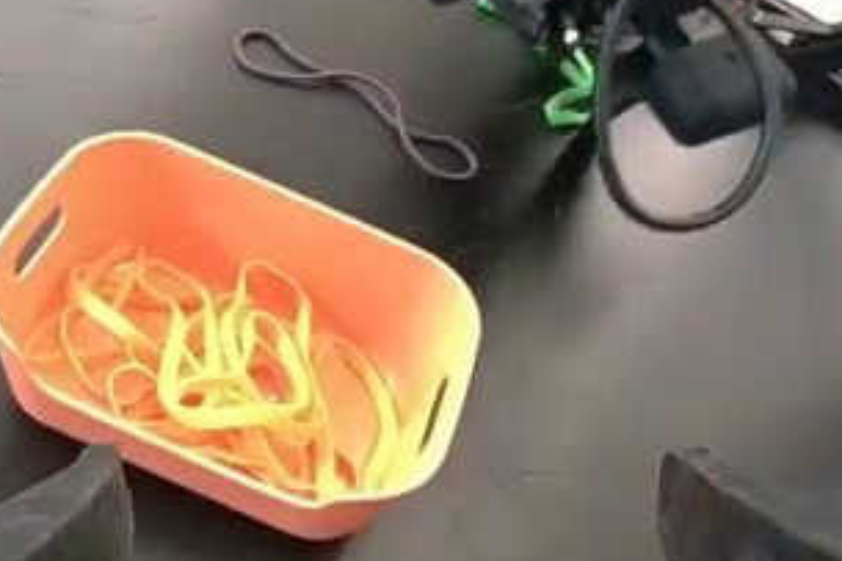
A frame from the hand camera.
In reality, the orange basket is 0.111 m wide.
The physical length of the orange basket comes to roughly 0.157 m.
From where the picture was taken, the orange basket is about 0.331 m away.
